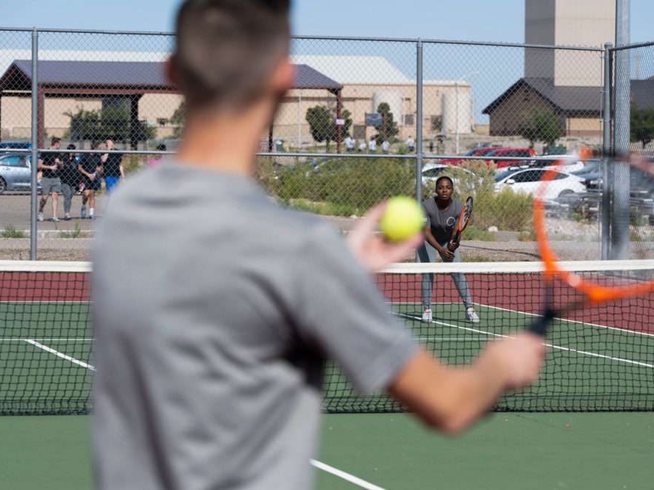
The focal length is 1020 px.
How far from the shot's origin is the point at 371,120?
17007 millimetres

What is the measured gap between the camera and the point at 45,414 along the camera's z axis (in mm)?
6928

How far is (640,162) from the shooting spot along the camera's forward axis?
2.99 meters

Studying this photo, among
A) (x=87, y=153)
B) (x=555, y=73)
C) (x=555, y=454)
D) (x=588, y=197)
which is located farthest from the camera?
(x=555, y=73)

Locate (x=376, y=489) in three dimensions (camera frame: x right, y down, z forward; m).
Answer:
(0.26, 1.27, 5.27)

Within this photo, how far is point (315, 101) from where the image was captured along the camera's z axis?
1664cm

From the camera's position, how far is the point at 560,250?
13912 mm

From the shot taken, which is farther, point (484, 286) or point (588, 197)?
point (484, 286)

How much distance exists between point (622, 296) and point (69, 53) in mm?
17842

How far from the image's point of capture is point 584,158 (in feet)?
10.5

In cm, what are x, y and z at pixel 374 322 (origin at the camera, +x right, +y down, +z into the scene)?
(6, 10, 137)

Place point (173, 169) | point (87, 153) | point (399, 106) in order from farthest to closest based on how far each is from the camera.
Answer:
point (399, 106) > point (87, 153) > point (173, 169)

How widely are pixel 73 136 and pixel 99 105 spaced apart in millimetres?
933

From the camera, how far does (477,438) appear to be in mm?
6379

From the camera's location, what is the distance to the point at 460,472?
221 inches

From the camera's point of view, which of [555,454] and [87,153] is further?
[87,153]

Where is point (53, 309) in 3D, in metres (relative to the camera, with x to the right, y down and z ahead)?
(-3.22, 0.76, 12.04)

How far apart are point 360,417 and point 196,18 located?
584 centimetres

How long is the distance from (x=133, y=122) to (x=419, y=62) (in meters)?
4.33

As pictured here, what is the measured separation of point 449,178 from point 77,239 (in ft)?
19.4

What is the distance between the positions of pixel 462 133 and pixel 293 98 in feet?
50.6

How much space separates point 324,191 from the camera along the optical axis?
14.3 metres
